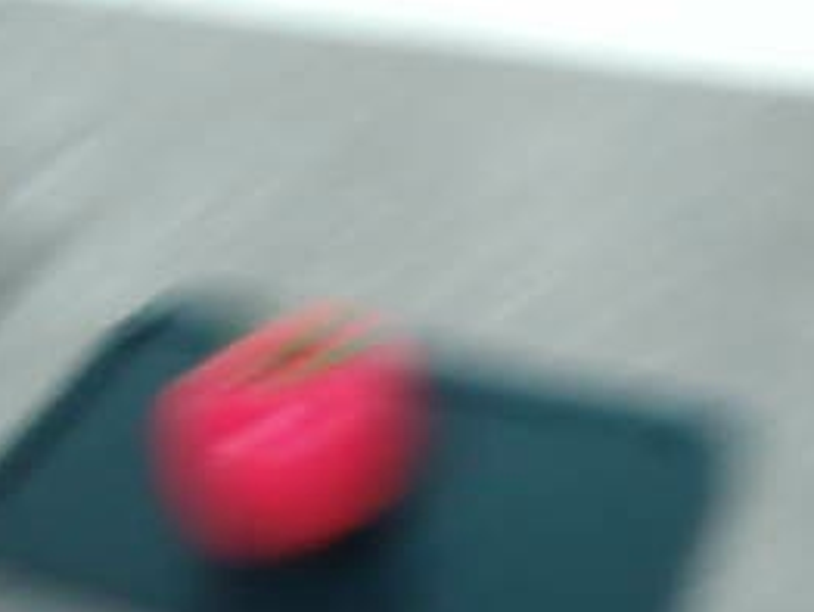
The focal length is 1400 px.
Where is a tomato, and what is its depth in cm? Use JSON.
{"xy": [287, 439], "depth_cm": 44.9}
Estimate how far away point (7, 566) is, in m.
0.50
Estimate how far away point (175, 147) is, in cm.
71.8
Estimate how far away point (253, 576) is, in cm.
48.7
